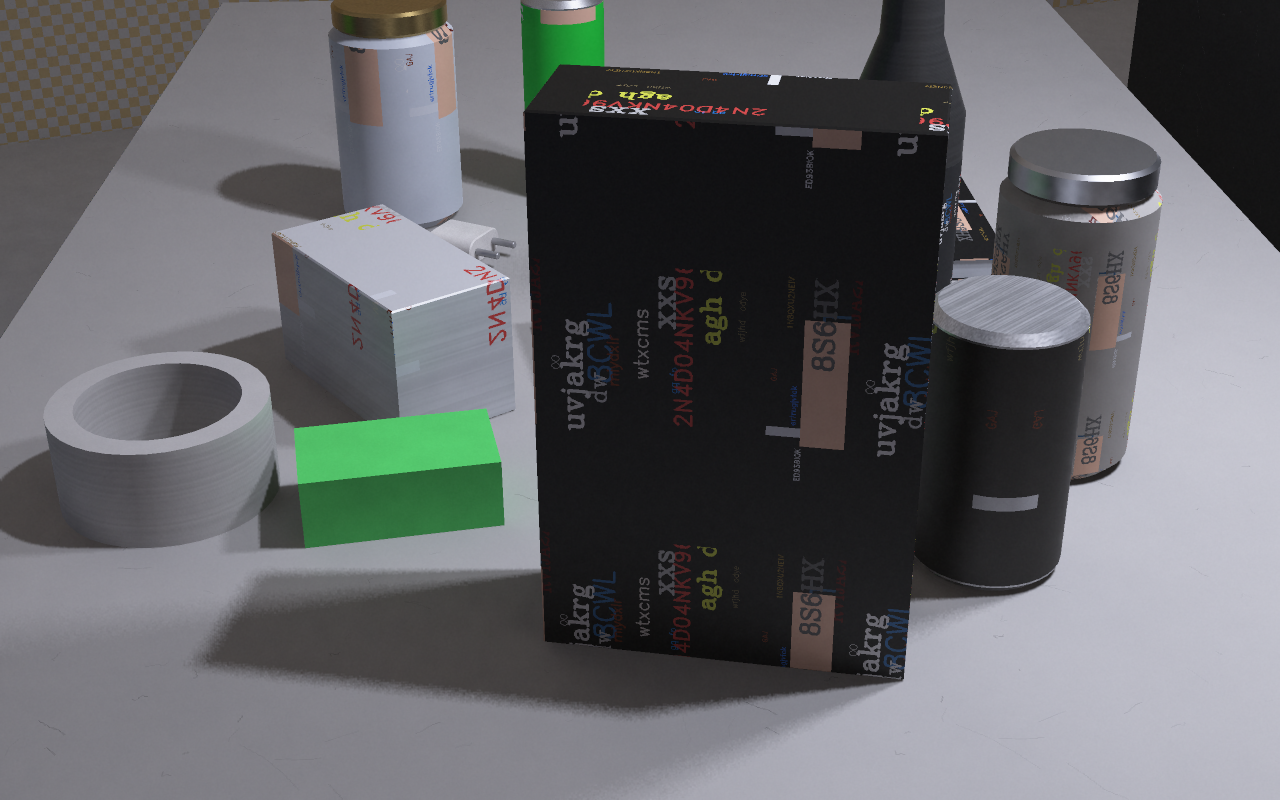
[request] Tell me how far into the scene the surface at (697, 50) sits, measured from the camera. [cm]
[reply] 144.6cm.
[request] Give me the depth of the surface at (957, 36). [cm]
[reply] About 147.9cm.
[request] Can you tell how far the jar at (396, 107) is from the camera? [cm]
[reply] 105.6cm, roughly.
[request] Distance of the charger at (472, 238) relative to the box at (732, 359)? [cm]
[reply] I'd say 44.4cm.
[request] Give the depth of the charger at (472, 238) relative to the camera. [cm]
[reply] It's about 104.6cm away.
